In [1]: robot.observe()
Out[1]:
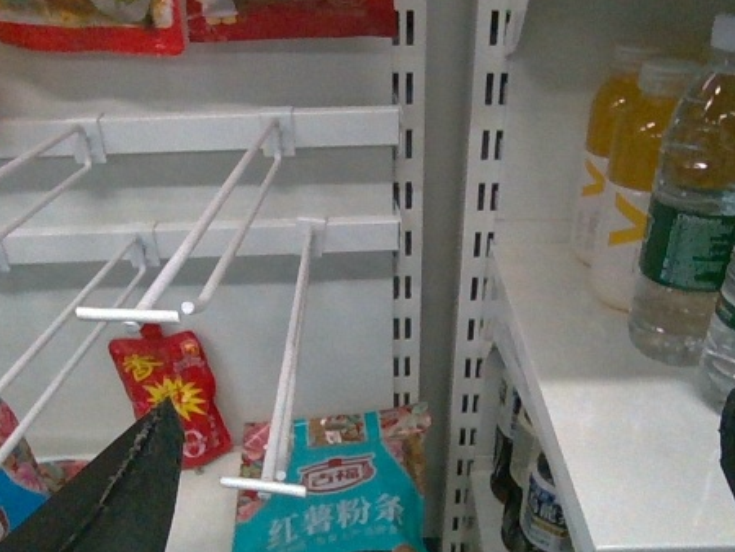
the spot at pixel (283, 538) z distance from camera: 574 mm
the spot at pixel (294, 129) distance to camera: 519 mm
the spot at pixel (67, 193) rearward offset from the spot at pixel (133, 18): 95 mm
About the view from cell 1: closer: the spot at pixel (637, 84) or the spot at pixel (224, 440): the spot at pixel (637, 84)
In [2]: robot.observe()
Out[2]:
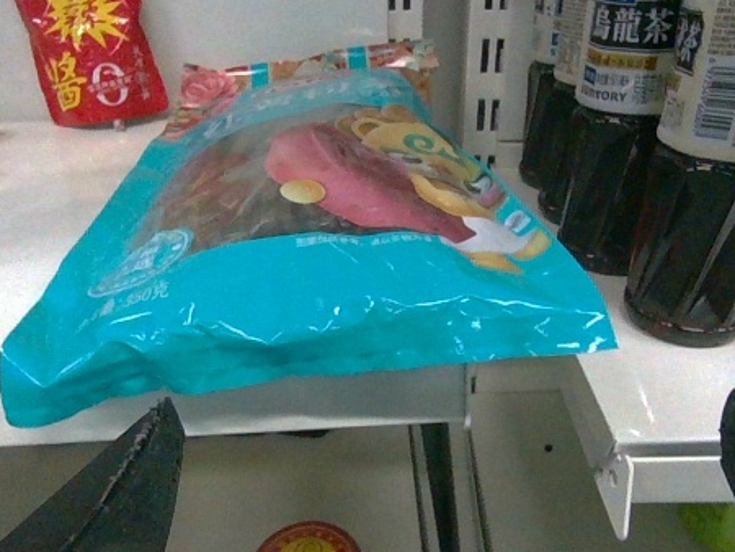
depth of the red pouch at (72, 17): 484 mm
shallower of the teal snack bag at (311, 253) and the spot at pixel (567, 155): the teal snack bag at (311, 253)
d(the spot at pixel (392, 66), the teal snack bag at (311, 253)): 308 mm
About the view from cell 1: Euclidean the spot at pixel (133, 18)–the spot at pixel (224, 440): 418 mm
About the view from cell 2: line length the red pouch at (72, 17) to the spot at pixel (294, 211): 328 mm
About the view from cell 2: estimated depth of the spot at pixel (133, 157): 452 mm
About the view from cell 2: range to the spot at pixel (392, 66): 505 mm
